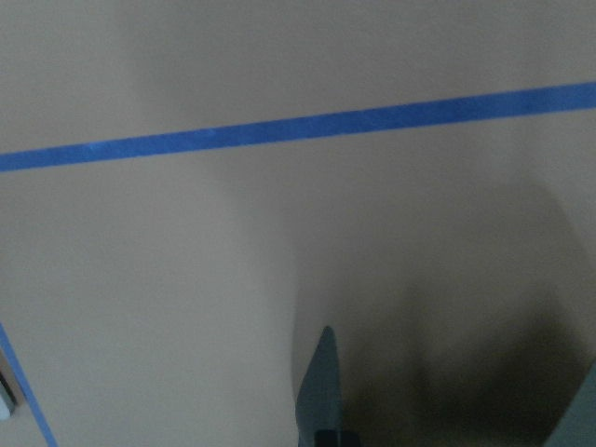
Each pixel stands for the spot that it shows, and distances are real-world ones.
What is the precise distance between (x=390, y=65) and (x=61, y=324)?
0.237m

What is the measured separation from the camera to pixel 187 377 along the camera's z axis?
252 mm

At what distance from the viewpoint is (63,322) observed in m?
0.259

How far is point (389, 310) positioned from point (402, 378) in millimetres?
40

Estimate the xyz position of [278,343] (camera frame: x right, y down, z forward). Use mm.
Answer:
(-10, 64, 226)

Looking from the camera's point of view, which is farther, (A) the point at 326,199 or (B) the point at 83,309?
(B) the point at 83,309

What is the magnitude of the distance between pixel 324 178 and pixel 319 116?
2.6 centimetres

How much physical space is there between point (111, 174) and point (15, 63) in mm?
66

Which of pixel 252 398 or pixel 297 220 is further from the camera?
pixel 252 398

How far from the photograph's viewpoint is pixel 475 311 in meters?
0.193

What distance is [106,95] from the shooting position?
19.6 cm

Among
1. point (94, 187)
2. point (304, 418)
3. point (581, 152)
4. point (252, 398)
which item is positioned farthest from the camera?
point (252, 398)

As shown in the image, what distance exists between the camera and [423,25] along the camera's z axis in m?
0.156

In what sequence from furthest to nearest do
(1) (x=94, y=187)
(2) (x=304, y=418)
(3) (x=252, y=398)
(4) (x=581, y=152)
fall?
(3) (x=252, y=398) → (1) (x=94, y=187) → (2) (x=304, y=418) → (4) (x=581, y=152)

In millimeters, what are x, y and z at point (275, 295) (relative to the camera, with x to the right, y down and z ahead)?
(-12, 37, 216)

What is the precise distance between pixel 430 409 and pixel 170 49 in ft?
0.691

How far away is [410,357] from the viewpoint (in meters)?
0.210

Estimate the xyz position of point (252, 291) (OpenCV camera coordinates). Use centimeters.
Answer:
(-2.3, 3.6, 21.8)

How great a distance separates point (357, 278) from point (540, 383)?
97 millimetres

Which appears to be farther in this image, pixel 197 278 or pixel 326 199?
pixel 197 278

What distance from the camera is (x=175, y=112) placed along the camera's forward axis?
191 mm

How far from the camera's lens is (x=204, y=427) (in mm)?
264

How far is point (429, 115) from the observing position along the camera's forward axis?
16.6cm
